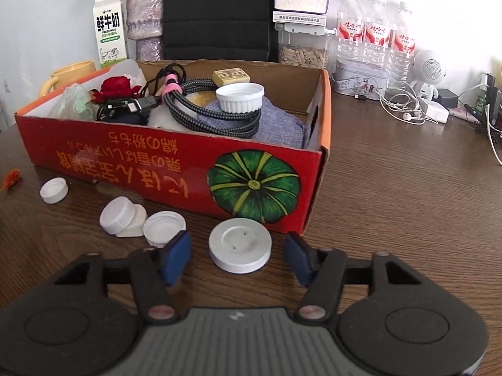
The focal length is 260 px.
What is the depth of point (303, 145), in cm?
25.3
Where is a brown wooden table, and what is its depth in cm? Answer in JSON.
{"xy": [410, 203], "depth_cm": 19.8}
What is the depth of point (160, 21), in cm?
50.9
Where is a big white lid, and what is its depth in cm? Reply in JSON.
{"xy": [240, 250], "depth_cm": 15.4}
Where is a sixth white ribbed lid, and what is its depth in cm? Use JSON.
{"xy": [239, 97], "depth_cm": 19.6}
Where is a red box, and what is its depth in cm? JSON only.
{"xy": [175, 155], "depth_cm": 15.8}
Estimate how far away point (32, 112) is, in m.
0.229
